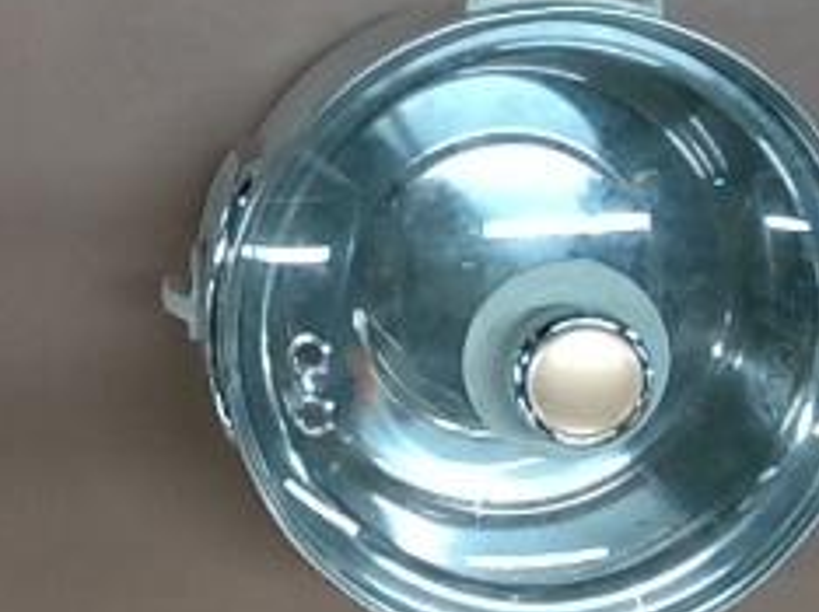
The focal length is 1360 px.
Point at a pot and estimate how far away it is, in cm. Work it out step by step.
Pixel: (533, 302)
Endpoints: (299, 543), (786, 96)
Span in pixels = √((786 - 299)² + (543 - 96)²) = 661 px
True span ≈ 24.0 cm
Depth = focal length × true span / span in pixels = 1360 × 24.0 / 661 = 49.4 cm
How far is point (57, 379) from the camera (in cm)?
62.5
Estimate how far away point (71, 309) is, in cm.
62.1
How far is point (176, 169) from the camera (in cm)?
61.5
